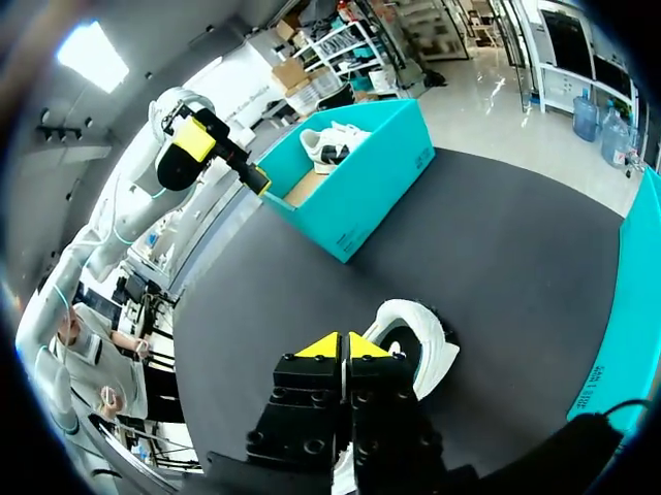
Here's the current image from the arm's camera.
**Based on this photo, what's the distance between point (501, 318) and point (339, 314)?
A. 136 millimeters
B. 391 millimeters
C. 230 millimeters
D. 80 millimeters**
C

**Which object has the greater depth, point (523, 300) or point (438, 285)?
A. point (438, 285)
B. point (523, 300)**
A

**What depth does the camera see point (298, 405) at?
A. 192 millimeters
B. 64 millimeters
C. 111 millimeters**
B

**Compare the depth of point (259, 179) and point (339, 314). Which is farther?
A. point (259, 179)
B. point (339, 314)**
B

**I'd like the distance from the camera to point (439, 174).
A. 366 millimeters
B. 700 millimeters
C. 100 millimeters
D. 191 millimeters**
A

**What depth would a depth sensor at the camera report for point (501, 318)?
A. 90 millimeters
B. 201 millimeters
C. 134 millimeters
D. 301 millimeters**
B

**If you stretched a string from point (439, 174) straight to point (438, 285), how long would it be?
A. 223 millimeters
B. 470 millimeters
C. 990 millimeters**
A

